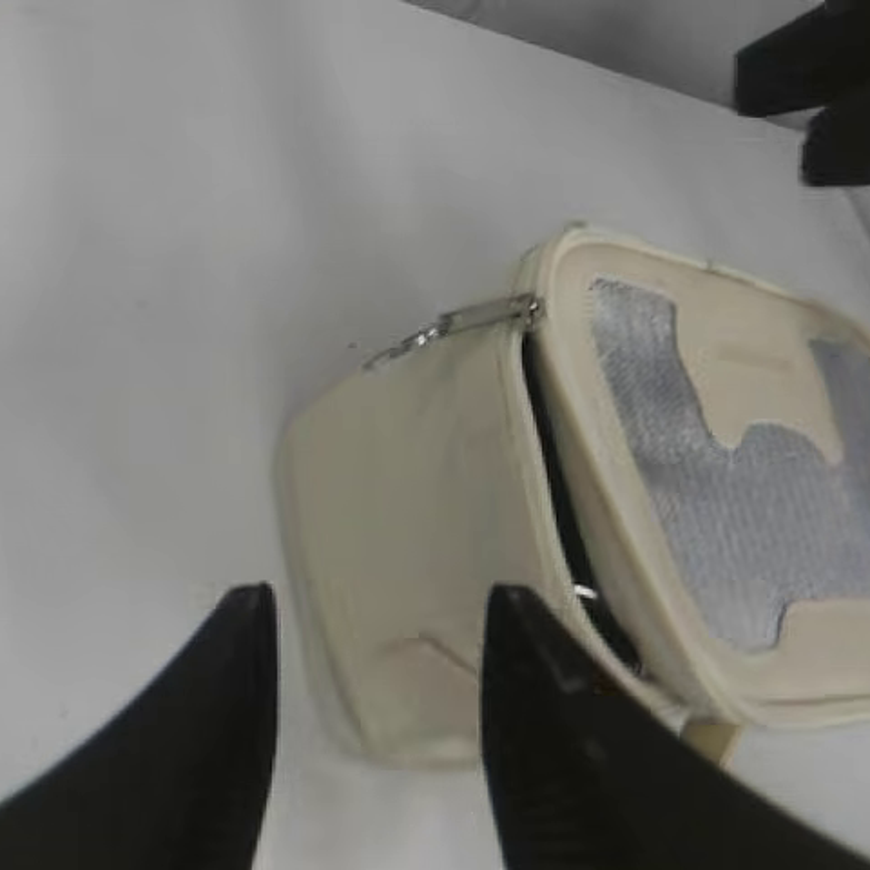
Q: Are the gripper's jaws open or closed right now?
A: The gripper is open, with a wide gap between its two jaws.
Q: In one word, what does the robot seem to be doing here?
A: Unzipping
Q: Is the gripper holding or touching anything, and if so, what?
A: It doesn't appear to be gripping anything, though its jaws are close to the beige case.
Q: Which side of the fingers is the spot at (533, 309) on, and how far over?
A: 4 centimetres to the right.
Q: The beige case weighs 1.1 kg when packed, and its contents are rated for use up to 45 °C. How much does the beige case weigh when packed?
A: The beige case weighs 1.1 kg when packed.
